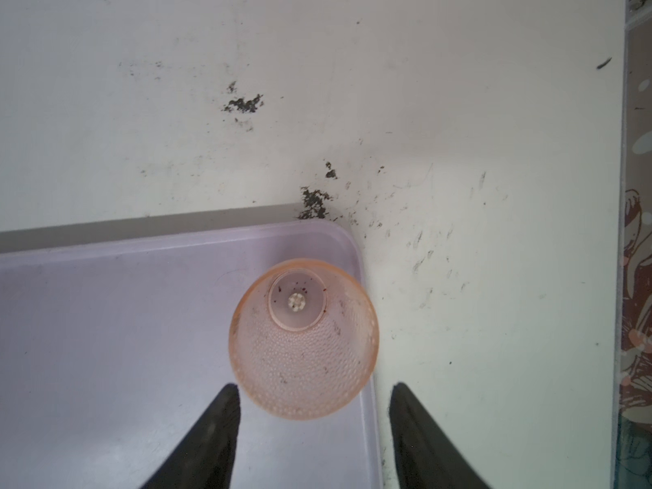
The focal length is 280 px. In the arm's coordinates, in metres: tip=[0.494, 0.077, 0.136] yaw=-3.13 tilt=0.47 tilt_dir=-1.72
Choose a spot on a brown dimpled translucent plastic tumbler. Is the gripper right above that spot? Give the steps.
Brown dimpled translucent plastic tumbler: at (302, 337)
Where the gripper would land: (300, 309)
Offset right in the picture ≈ 0.002 m
Offset up in the picture ≈ -0.017 m
Picture right, in the arm's axes = (cos(yaw), sin(yaw)) = (cos(-3.13), sin(-3.13)) = (-1.000, -0.012)
Picture up, in the arm's axes = (-sin(yaw), cos(yaw)) = (0.012, -1.000)
Move = offset right × picture right + offset up × picture up = 0.002 × (-1.000, -0.012) + (-0.017) × (0.012, -1.000) = (-0.002, 0.017) m
New position = tip + move = (0.494, 0.077) + (-0.002, 0.017) = (0.492, 0.094) m
Length of the move = √((-0.002)² + 0.017²) = 0.017 m
Lined up (within 0.02 m)? 0.017 < 0.02, so yes
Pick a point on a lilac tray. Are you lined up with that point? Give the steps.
Lilac tray: at (77, 340)
Where the gripper would land: (300, 309)
Offset right in the picture ≈ -0.157 m
Offset up in the picture ≈ -0.016 m
Picture right, in the arm's axes = (cos(yaw), sin(yaw)) = (cos(-3.13), sin(-3.13)) = (-1.000, -0.012)
Picture up, in the arm's axes = (-sin(yaw), cos(yaw)) = (0.012, -1.000)
Move = offset right × picture right + offset up × picture up = -0.157 × (-1.000, -0.012) + (-0.016) × (0.012, -1.000) = (0.157, 0.018) m
New position = tip + move = (0.494, 0.077) + (0.157, 0.018) = (0.651, 0.095) m
Length of the move = √(0.157² + 0.018²) = 0.158 m
Lined up (within 0.02 m)? 0.158 ≥ 0.02, so no
